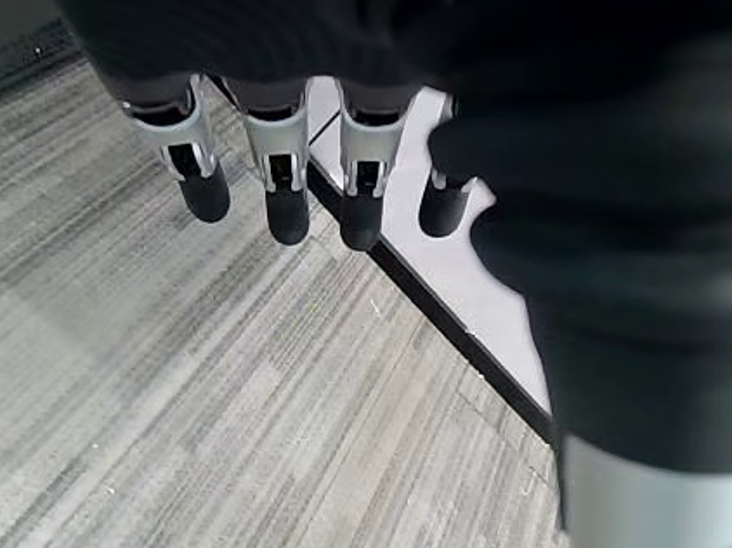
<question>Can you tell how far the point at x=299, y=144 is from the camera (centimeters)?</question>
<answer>roughly 15 cm</answer>
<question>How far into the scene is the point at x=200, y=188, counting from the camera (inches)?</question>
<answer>roughly 6 in</answer>
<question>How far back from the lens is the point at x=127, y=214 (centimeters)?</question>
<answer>roughly 67 cm</answer>
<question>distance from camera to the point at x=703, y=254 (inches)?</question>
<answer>roughly 2 in</answer>
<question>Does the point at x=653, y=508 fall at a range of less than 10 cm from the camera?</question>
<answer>yes</answer>
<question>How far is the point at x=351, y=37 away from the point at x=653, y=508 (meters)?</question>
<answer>roughly 0.06 m</answer>
